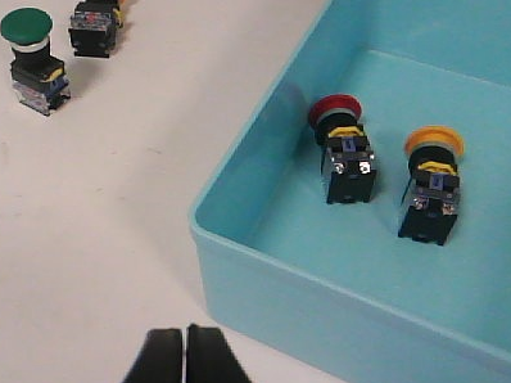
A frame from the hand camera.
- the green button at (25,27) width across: 38mm
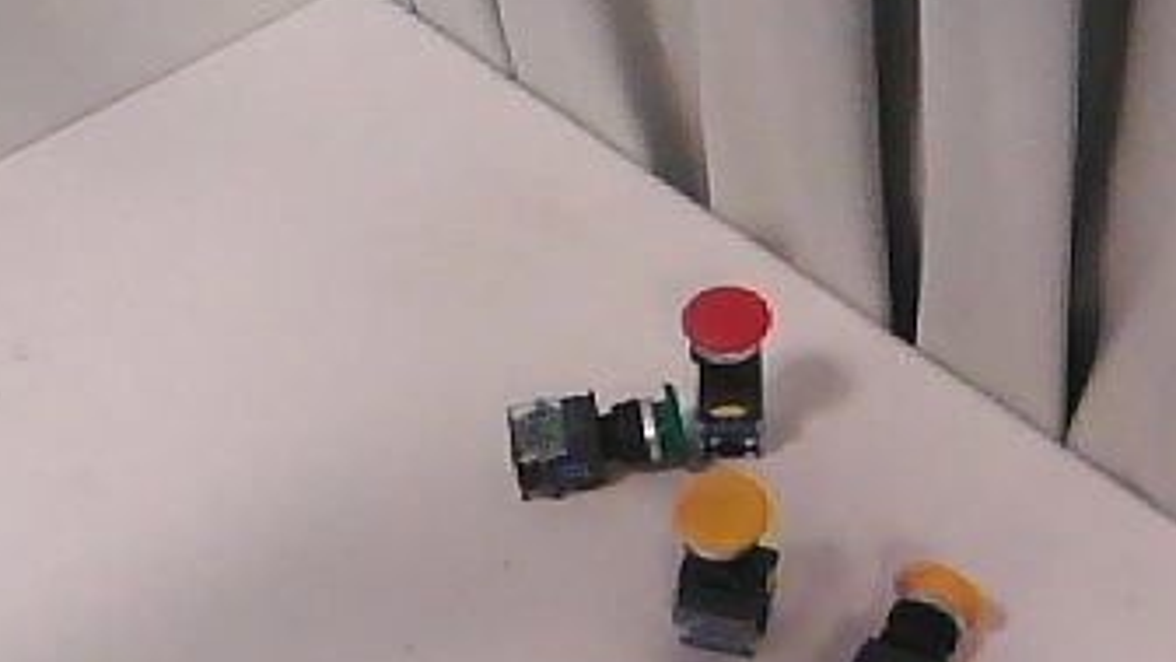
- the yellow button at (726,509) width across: 36mm
